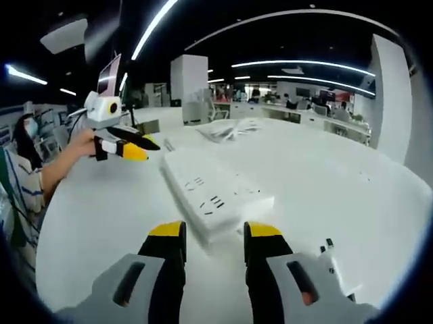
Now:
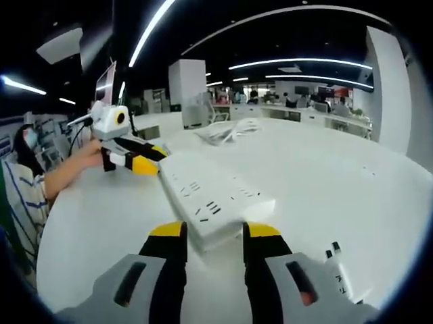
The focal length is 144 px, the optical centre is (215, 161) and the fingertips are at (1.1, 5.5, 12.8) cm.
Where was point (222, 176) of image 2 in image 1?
[224, 173]
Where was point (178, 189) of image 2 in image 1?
[183, 183]
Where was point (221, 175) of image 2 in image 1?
[223, 171]
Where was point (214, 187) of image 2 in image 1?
[217, 183]
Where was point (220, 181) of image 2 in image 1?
[220, 178]
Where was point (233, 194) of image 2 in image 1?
[236, 190]
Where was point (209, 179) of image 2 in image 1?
[212, 175]
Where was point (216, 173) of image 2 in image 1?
[216, 171]
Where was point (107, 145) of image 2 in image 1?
[100, 134]
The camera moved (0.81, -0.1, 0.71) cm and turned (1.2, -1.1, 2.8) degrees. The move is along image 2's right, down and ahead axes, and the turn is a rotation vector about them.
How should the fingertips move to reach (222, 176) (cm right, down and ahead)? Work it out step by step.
Same point in image 1: (224, 173)
Lens distortion: small
Corrected for the turn = (224, 173) rotated by (-1.2, 1.1, -2.8) degrees = (227, 176)
Parallax in x = 227 - 222 = 5 px, too small to triangulate
Depth by eye ≈ 19.3 cm
Right of the camera = (x - centre x) × depth / focal length = (222 - 215) × 19.3 / 144 = 0.9 cm
Down from the camera = (y - centre y) × depth / focal length = (176 - 161) × 19.3 / 144 = 2.0 cm
Offset = (right, down, depth) - fingertips = (0.9, 2.0, 19.3) - (1.1, 5.5, 12.8) = (-0.2, -3.5, 6.5) cm
Between the fingers? no
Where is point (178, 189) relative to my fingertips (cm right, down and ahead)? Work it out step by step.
Same point in image 1: (183, 183)
Lens distortion: small
Corrected for the turn = (183, 183) rotated by (-1.2, 1.1, -2.8) degrees = (187, 187)
Parallax in x = 187 - 178 = 9 px, too small to triangulate
Depth by eye ≈ 17.6 cm
Right of the camera ≈ -4.7 cm
Down from the camera ≈ 3.5 cm
Offset = (right, down, depth) - fingertips = (-4.7, 3.5, 17.6) - (1.1, 5.5, 12.8) = (-5.8, -2.0, 4.8) cm
Between the fingers? no
